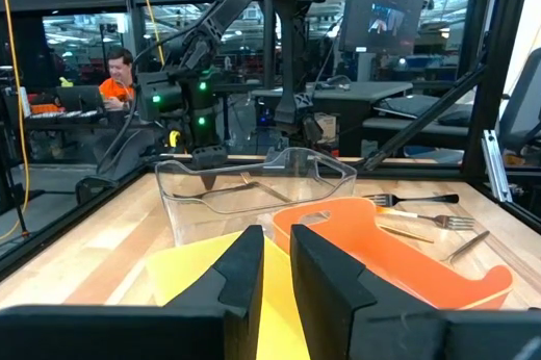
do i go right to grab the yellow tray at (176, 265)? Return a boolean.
false
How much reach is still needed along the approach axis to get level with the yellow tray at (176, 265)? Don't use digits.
twenty-one centimetres
